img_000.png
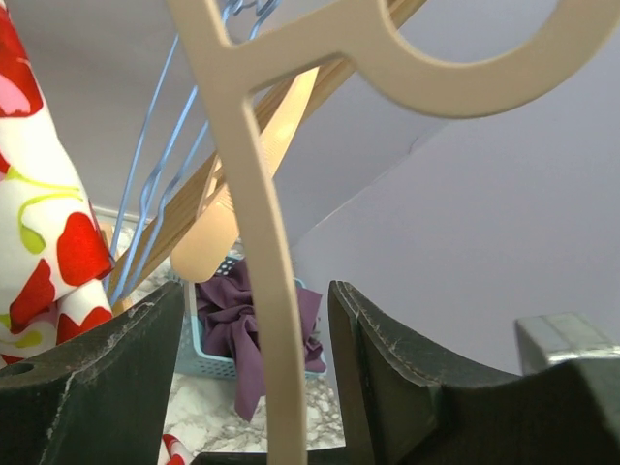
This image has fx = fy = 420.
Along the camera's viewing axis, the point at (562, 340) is 0.15 meters out.
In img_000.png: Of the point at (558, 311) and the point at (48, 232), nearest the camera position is the point at (48, 232).
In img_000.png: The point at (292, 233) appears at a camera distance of 1.06 meters.
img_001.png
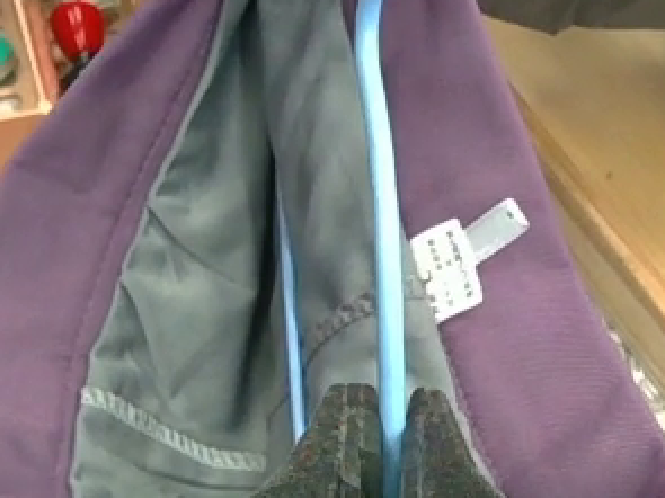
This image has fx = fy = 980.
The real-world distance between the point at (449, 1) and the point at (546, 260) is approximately 0.07 meters.
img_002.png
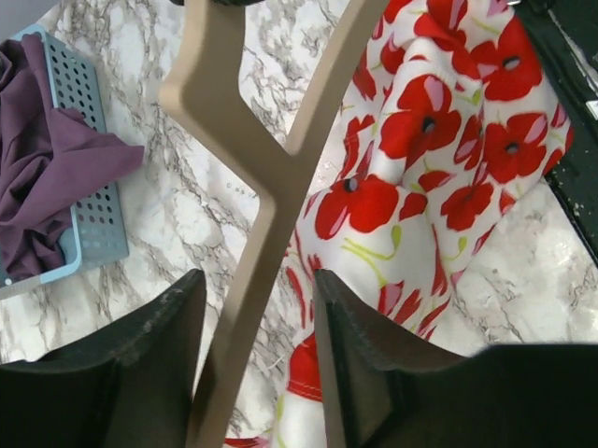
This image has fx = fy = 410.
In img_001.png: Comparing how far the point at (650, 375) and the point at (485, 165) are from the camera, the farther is the point at (650, 375).
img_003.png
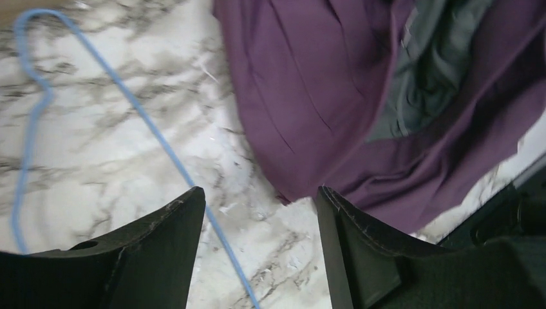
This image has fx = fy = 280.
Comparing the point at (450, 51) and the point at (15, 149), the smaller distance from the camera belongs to the point at (15, 149).
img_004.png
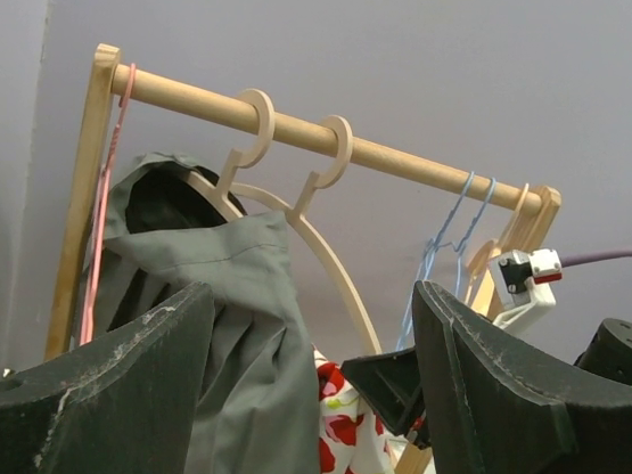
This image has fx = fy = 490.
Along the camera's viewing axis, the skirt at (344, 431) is 0.42 meters out.
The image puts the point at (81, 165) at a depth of 0.47 meters.
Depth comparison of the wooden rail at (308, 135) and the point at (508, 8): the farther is the point at (508, 8).
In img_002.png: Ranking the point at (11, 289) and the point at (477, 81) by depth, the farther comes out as the point at (11, 289).
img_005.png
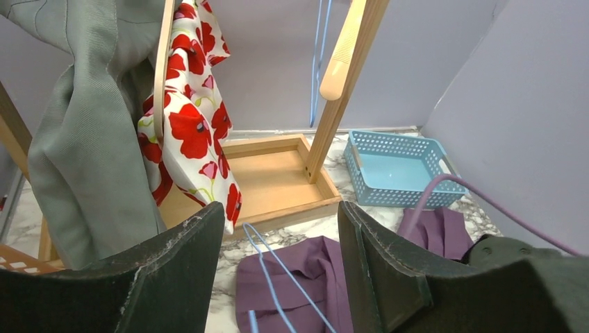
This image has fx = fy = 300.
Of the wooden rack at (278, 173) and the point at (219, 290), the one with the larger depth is the wooden rack at (278, 173).
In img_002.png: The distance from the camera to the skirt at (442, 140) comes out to 0.25 meters.
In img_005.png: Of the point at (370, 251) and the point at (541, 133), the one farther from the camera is the point at (541, 133).
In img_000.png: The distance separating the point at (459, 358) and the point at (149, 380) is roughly 0.07 meters.
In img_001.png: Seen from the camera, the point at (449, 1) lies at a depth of 0.24 meters.
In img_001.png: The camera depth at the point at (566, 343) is 0.22 meters.
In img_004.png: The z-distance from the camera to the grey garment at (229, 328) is 0.45 meters.
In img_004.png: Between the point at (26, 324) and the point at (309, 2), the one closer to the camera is the point at (309, 2).
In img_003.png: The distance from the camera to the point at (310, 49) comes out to 0.27 meters.
